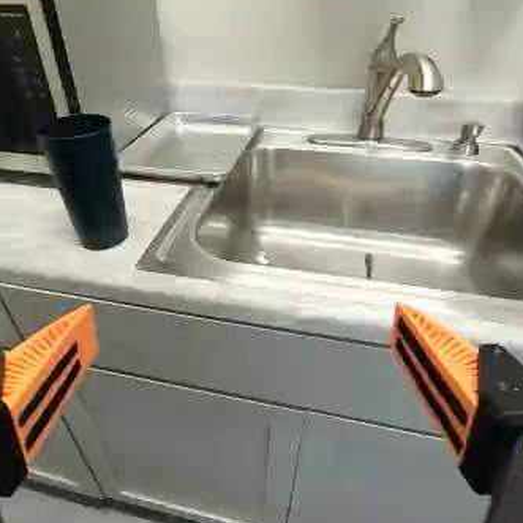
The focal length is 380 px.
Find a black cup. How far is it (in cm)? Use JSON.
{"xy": [76, 142], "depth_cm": 43.1}
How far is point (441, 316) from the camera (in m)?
0.42
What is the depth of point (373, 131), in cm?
79.2
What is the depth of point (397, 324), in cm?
18.0
